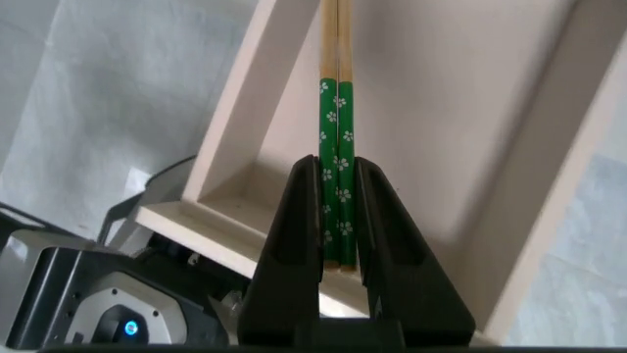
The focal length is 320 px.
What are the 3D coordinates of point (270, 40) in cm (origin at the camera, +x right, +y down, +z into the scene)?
(-4.5, -14.7, 35.0)

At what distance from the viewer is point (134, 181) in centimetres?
94.5

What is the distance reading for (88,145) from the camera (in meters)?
0.964

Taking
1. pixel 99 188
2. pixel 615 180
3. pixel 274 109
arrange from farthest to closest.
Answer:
pixel 99 188, pixel 615 180, pixel 274 109

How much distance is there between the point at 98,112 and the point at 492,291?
3.528 feet

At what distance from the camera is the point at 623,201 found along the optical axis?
0.710 metres

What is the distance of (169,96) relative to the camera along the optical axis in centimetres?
90.3

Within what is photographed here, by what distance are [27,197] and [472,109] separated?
129.0 cm

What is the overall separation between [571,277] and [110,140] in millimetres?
1270

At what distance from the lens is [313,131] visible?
0.466 meters

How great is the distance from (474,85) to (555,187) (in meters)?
0.188

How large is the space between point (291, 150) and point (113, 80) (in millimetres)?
756

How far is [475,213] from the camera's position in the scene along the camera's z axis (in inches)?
17.00

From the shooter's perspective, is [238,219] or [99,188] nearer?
[238,219]

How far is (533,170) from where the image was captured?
1.126ft

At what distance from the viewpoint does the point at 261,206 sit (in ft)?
1.518

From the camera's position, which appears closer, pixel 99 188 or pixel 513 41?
pixel 513 41

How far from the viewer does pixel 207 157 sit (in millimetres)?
338

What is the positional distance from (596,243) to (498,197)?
0.542 meters

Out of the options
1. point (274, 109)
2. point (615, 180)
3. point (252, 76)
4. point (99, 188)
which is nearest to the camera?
point (252, 76)

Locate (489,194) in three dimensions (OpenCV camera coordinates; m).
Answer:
(0.235, 0.026, 0.423)

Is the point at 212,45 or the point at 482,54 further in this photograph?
the point at 212,45

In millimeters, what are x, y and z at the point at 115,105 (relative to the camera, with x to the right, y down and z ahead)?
(-579, -206, 936)
